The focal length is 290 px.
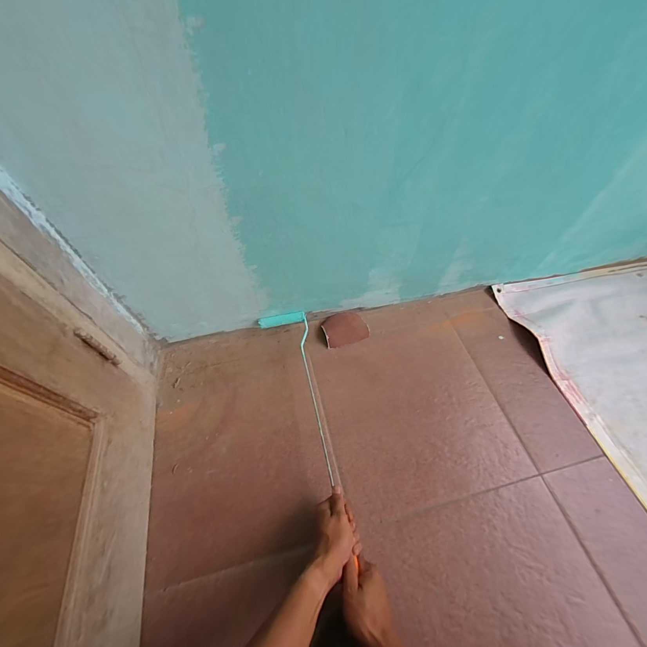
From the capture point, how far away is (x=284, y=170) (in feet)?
1.417

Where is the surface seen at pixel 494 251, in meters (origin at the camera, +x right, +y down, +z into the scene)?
(0.405, -0.171, 0.681)

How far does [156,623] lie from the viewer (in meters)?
0.429

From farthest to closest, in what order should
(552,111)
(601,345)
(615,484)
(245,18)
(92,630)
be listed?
(601,345), (615,484), (552,111), (92,630), (245,18)

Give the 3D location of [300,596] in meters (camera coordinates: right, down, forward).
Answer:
(-0.029, 0.344, 0.363)

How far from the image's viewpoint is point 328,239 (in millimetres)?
551

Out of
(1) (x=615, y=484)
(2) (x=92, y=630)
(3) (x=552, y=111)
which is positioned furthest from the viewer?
(1) (x=615, y=484)

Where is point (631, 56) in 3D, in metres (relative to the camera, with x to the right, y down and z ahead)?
(0.442, -0.383, 0.412)

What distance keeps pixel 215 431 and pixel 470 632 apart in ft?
1.737

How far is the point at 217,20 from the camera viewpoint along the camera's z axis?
0.297 meters

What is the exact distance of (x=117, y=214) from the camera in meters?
0.429

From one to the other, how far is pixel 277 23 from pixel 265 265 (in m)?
0.340

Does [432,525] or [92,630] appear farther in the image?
[432,525]

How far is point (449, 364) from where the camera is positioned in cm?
69.1

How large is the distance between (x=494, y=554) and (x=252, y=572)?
407 millimetres

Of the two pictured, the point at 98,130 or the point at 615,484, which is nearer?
the point at 98,130

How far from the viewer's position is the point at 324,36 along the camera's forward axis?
325mm

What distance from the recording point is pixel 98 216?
42.5 centimetres

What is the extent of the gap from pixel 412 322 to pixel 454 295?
0.147 metres

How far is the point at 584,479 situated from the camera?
54.9 centimetres

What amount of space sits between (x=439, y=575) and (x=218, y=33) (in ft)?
2.620

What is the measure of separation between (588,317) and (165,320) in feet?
3.377

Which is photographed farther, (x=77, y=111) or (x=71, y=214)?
(x=71, y=214)
